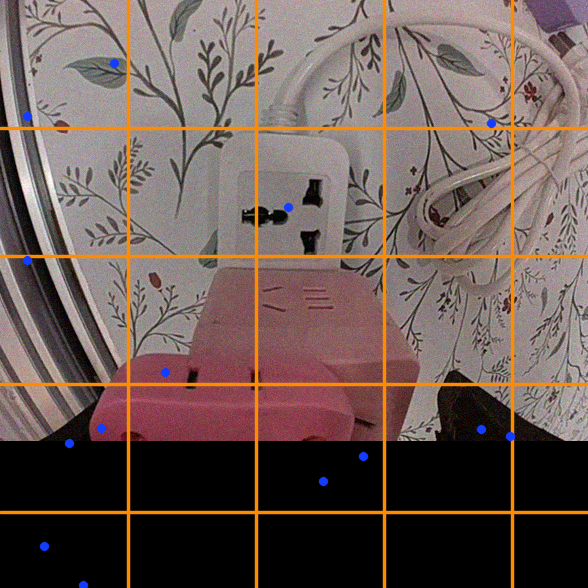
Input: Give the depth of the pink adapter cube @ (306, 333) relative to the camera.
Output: ~87 mm.
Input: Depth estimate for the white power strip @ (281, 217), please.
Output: ~129 mm.
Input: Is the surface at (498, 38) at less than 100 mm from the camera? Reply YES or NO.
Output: NO.
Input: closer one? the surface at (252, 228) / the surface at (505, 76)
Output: The surface at (252, 228).
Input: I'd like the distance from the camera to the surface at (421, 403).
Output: ~205 mm.
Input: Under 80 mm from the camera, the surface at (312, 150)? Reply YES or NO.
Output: NO.
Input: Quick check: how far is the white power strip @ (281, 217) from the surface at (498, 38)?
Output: ~161 mm.
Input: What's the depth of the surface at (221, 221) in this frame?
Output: ~126 mm.
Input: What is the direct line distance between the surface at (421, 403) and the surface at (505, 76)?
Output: ~214 mm.
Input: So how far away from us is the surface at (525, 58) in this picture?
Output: ~160 mm.
